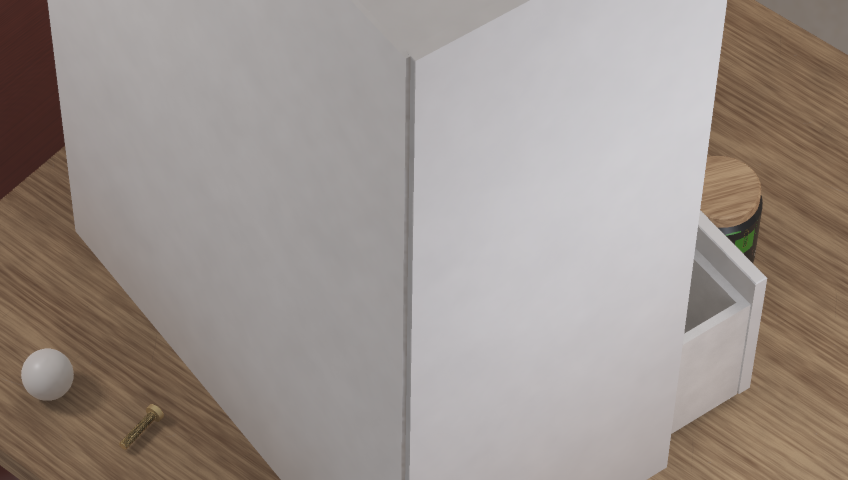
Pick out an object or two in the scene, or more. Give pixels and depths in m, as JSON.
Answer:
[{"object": "ball", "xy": [47, 374], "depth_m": 2.559}]

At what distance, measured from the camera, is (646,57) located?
210.2cm

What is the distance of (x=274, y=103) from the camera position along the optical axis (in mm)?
2161

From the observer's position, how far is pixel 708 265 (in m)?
2.516

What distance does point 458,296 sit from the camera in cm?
216.3

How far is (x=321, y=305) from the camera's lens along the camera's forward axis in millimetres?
2272

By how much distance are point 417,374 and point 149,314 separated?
0.489 m

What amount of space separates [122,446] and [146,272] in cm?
14.6

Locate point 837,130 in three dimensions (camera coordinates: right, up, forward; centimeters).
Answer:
(36.6, 9.7, 278.1)

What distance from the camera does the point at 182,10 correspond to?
2227 millimetres

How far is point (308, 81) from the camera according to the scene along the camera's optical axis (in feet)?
6.857

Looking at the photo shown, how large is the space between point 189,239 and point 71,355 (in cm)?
22.2

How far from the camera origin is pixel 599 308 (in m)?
2.300

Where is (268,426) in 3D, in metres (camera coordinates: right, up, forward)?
(-0.124, -0.149, 2.506)

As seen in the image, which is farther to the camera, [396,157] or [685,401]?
[685,401]

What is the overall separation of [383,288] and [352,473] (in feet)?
0.911

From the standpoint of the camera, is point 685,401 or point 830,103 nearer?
point 685,401

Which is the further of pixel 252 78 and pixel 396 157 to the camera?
pixel 252 78
